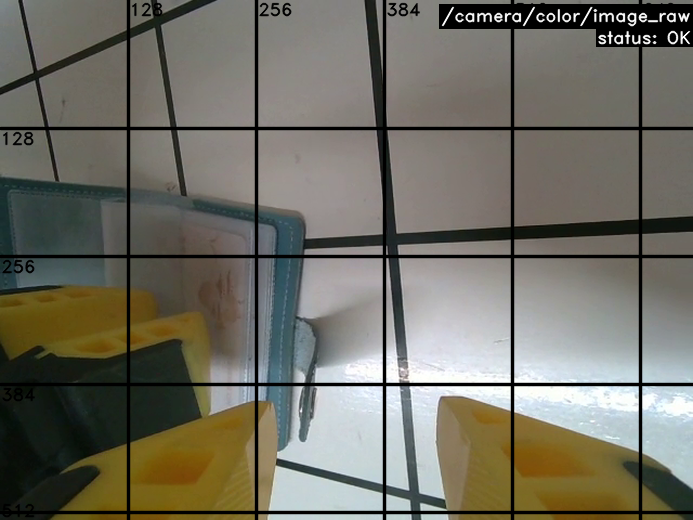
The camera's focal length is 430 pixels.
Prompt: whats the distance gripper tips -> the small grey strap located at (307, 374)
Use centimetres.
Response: approx. 8.5 centimetres

